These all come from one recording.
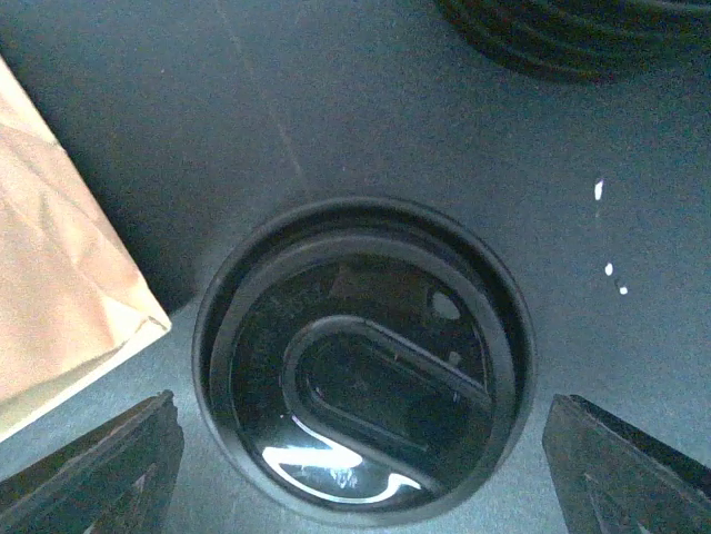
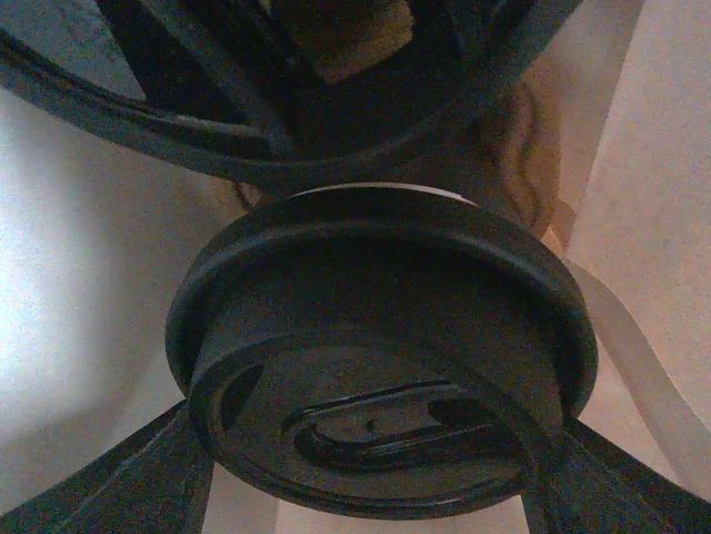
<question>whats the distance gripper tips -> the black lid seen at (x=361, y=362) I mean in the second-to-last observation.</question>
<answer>1.3 cm.</answer>
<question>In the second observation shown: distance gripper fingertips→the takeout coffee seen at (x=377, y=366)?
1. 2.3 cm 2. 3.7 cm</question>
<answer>1</answer>
